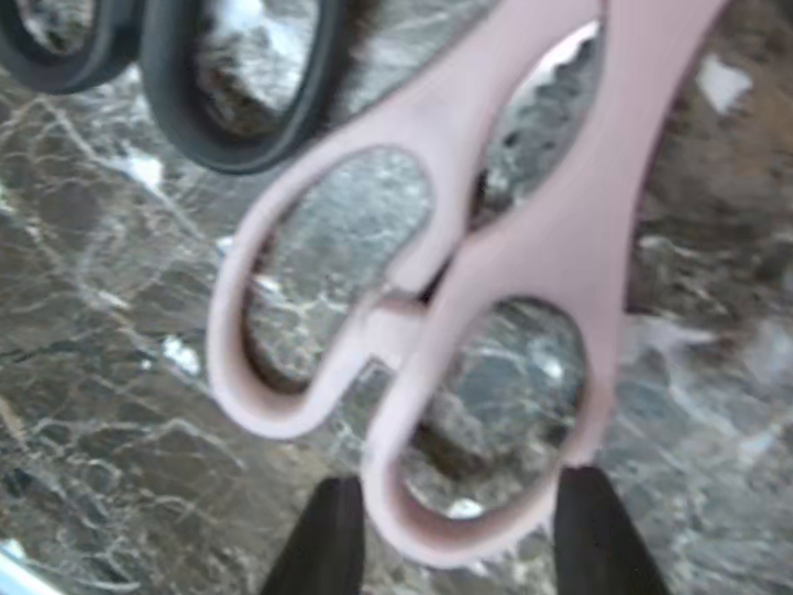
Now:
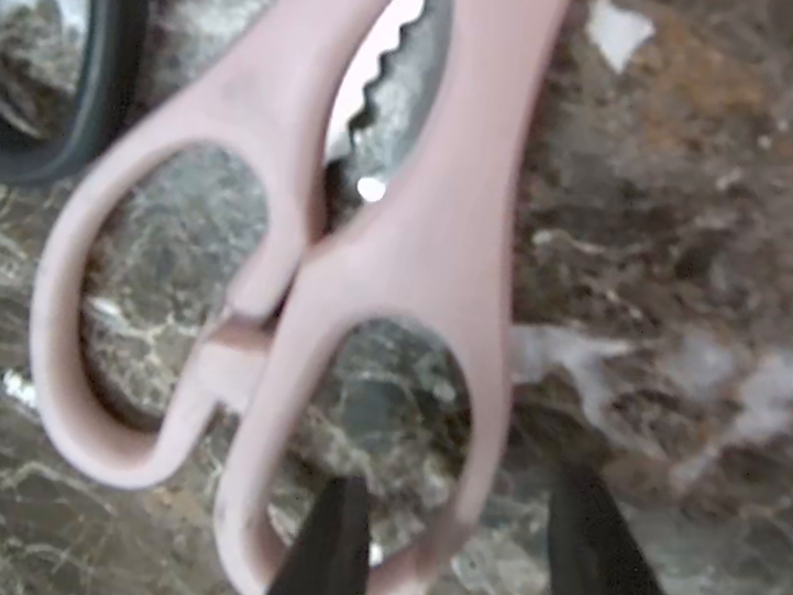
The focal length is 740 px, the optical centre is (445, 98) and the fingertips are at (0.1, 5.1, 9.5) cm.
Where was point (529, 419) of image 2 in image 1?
[623, 396]
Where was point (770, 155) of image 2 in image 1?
out of view
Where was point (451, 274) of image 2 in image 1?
[583, 265]
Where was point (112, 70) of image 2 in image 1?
[319, 87]
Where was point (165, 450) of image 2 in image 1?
[313, 407]
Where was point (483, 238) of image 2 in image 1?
[610, 238]
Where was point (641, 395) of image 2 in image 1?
[720, 378]
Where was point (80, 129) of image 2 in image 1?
[291, 131]
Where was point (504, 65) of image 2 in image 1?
[639, 103]
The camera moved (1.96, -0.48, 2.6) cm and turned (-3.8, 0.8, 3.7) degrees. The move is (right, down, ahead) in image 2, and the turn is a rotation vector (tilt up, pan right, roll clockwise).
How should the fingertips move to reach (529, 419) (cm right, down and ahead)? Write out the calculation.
In image 1: (623, 396)
Lens distortion: small
Corrected for the turn = (623, 396) rotated by (3.8, -0.8, -3.7) degrees = (625, 328)
Parallax in x = 625 - 529 = 96 px
Pixels from centre = 625 - 445 = 180 px
Depth = (focal length * move right - pixels from centre * move ahead) / parallax = (740 * 1.96 - 180 * 2.6) / 96 = (1450.4 - 468) / 96 = 982.4 / 96 = 10.2 cm
Right of the camera ≈ 1.2 cm
Down from the camera ≈ 4.1 cm
From the fingertips = (right, down, depth) - fingertips = (1.2, 4.1, 10.2) - (0.1, 5.1, 9.5) = (1.1, -1.0, 0.7) cm
Between the fingers? maybe
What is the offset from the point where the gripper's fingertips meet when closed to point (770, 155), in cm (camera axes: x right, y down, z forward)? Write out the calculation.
In image 1: out of view, so can't triangulate
Depth by eye ≈ 8.3 cm
Right of the camera = (x - centre x) * depth / focal length = (770 - 445) * 8.3 / 740 = 3.6 cm
Down from the camera = (y - centre y) * depth / focal length = (155 - 98) * 8.3 / 740 = 0.6 cm
From the fingertips = (right, down, depth) - fingertips = (3.6, 0.6, 8.3) - (0.1, 5.1, 9.5) = (3.5, -4.5, -1.2) cm
Between the fingers? no
